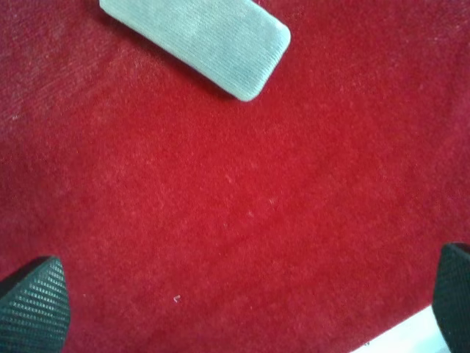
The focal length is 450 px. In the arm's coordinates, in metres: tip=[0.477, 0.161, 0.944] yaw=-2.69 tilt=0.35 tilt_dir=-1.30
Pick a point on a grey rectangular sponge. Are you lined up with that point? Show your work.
Grey rectangular sponge: pixel (229, 40)
Going straight down, the gripper lands at: (223, 196)
Error right in the image ≈ 0.005 m
Error up in the image ≈ 0.101 m
Image right, in the arm's axes = (cos(yaw), sin(yaw)) = (cos(-2.69), sin(-2.69)) = (-0.900, -0.436)
Image up, in the arm's axes = (-sin(yaw), cos(yaw)) = (0.436, -0.900)
Move = error right * image right + error up * image up = 0.005 * (-0.900, -0.436) + 0.101 * (0.436, -0.900) = (0.040, -0.093) m
Goal = tip + move = (0.477, 0.161) + (0.040, -0.093) = (0.517, 0.068) m
Length of the move = sqrt(0.040^2 + (-0.093)^2) = 0.101 m
Lined up (within 0.02 m)? 0.101 >= 0.02, so no
